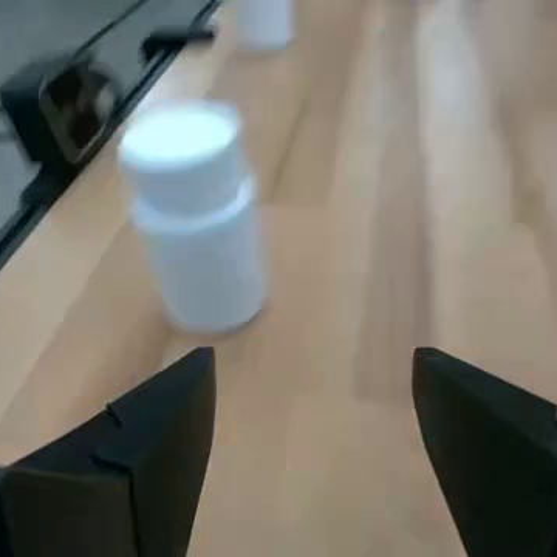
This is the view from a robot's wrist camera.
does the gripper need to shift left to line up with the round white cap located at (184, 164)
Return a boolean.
True

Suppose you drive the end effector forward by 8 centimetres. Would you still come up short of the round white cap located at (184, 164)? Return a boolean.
False

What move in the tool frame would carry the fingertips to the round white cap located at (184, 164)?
Left: 3.3 centimetres; up: 3.7 centimetres; forward: 4.6 centimetres

